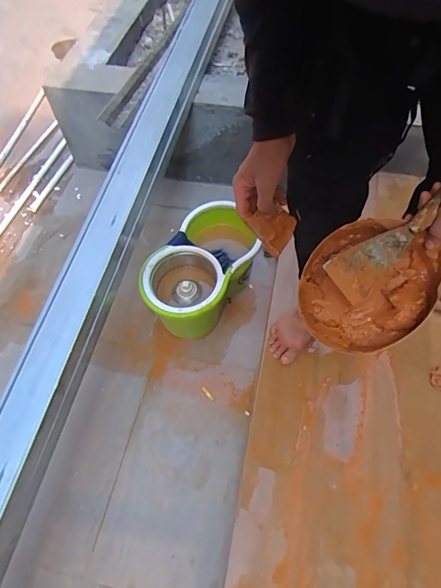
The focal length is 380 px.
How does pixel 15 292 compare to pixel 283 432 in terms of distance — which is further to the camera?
pixel 15 292

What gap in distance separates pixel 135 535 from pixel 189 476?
192mm

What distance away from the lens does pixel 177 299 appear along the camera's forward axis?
3.784ft

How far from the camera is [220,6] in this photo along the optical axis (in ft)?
4.70

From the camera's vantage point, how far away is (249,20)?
0.44 m

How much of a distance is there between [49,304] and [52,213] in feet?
3.04

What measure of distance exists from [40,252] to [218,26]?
1.11 meters

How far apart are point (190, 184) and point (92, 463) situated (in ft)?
3.57

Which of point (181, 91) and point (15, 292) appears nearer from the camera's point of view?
point (181, 91)

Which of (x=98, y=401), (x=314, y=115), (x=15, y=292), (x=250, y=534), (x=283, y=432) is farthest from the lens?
(x=15, y=292)

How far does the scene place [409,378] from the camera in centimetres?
100.3

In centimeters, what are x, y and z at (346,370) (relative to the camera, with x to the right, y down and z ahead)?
(34.0, 20.7, 102.0)

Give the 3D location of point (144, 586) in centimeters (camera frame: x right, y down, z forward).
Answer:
(-18.3, 70.5, 91.0)

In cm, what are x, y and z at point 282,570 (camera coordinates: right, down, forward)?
(13.1, 58.9, 80.5)

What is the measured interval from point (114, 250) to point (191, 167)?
756 millimetres

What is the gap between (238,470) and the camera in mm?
1050

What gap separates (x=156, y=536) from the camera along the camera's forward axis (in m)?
0.97

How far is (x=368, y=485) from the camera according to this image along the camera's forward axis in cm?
88.1

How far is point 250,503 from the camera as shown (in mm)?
876

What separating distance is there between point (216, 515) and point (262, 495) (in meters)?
0.19

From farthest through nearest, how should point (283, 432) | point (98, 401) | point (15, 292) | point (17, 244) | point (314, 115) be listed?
point (17, 244) → point (15, 292) → point (98, 401) → point (283, 432) → point (314, 115)

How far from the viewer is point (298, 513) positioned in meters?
0.85

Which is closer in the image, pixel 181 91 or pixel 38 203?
pixel 181 91
